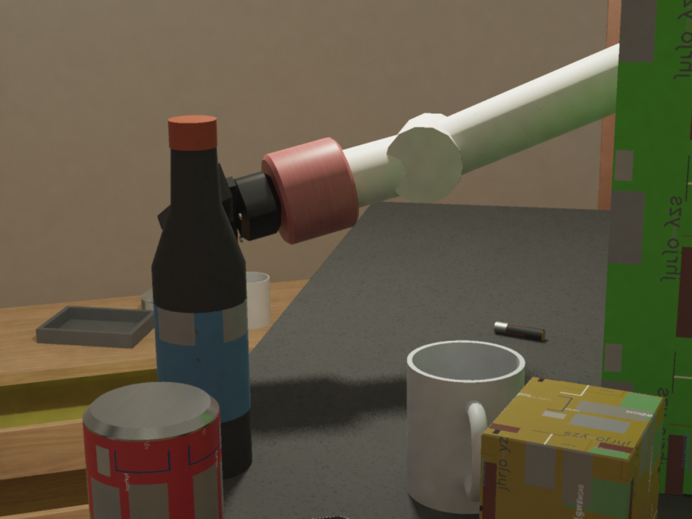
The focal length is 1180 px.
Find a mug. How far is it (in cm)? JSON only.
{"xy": [455, 417], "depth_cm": 70.5}
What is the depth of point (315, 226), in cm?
88.1
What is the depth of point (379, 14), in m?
3.595
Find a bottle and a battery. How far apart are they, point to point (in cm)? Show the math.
Bottle: at (203, 290), depth ~ 73.0 cm
Battery: at (520, 331), depth ~ 102.0 cm
Difference in the image plane ~ 24.1 cm
Depth difference = 102.0 - 73.0 = 29.0 cm
Distance = sqrt(difference in the image plane**2 + depth difference**2) = sqrt(24.1**2 + 29.0**2) = 37.7 cm
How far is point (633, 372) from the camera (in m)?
0.726
